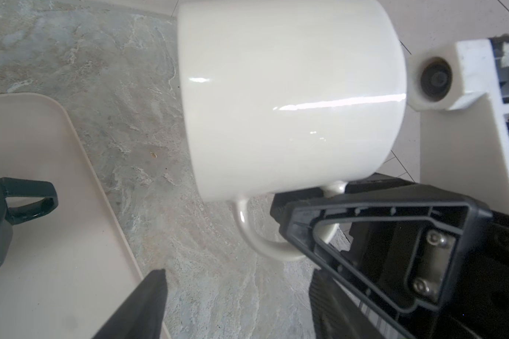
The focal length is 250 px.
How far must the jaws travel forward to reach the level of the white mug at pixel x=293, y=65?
1.0 in
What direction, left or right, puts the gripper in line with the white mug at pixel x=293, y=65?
right
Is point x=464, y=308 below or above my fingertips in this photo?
below
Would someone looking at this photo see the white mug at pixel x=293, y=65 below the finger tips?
no
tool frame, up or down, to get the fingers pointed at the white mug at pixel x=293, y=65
up
